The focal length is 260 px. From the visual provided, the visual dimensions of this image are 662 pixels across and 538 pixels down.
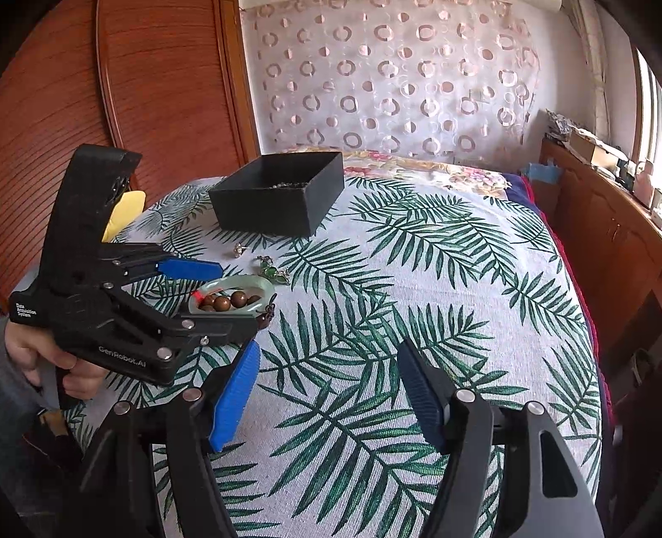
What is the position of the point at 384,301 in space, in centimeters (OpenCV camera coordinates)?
(4.0, 2.5, 19.3)

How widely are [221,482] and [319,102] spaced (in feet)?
7.44

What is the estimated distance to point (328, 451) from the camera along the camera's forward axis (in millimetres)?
115

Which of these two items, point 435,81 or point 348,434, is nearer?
point 348,434

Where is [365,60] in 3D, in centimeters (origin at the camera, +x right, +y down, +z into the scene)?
(26.1, -157.9, 146.2)

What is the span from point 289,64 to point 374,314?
2.28m

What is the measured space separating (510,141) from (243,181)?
205.3cm

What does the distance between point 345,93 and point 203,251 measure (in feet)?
6.53

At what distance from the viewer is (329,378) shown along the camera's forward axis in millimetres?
149

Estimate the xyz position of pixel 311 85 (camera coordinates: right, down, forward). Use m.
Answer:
(-0.152, -1.504, 1.718)

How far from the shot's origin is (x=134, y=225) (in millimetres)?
371

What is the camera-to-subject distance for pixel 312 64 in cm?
158.6

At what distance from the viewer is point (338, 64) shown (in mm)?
1536

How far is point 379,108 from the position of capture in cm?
170.3

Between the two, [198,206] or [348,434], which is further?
[198,206]

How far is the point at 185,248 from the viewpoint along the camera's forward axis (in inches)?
11.11

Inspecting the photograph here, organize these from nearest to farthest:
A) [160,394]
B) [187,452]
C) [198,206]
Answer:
[187,452], [160,394], [198,206]

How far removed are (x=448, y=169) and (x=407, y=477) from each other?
134.1cm

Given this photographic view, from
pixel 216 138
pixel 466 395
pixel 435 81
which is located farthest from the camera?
pixel 435 81

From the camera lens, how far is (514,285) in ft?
0.62

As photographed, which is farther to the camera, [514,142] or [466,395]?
[514,142]

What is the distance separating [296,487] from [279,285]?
0.16 meters

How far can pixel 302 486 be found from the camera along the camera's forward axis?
9.9 cm
